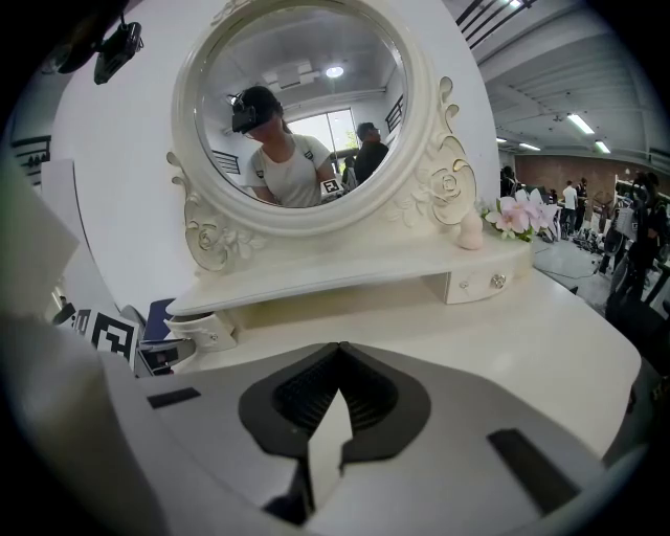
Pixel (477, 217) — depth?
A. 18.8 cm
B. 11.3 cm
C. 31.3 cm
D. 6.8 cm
A.
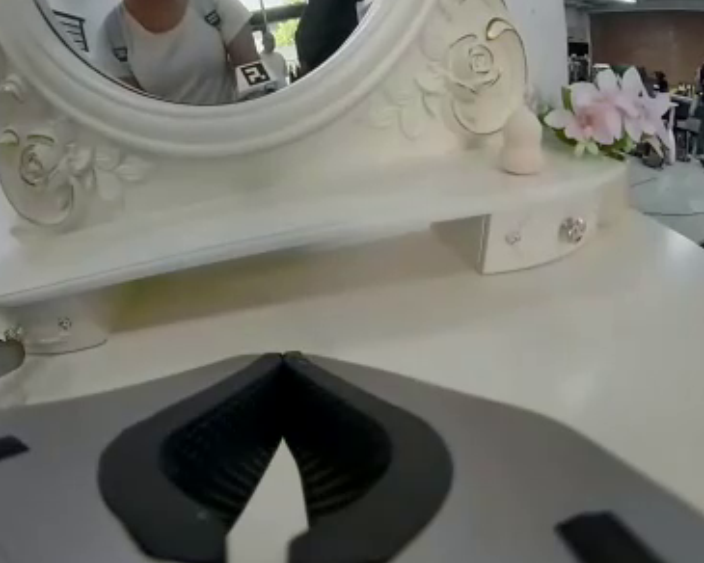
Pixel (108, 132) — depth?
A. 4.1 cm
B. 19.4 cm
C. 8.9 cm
B.
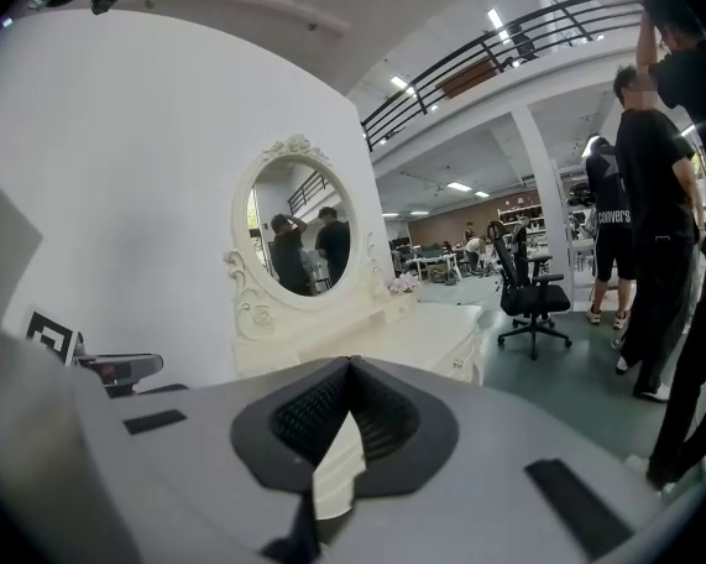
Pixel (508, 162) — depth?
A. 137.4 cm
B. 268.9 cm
B.
